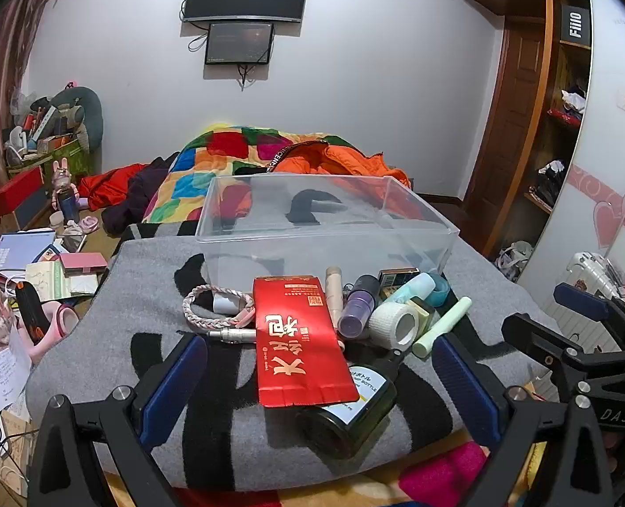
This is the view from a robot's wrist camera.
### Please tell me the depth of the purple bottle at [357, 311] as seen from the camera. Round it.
20 cm

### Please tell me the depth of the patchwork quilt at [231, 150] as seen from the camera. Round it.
85 cm

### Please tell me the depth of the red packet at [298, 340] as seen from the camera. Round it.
17 cm

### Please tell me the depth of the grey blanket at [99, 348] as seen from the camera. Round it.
17 cm

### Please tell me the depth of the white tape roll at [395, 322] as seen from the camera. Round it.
19 cm

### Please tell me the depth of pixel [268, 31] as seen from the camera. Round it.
121 cm

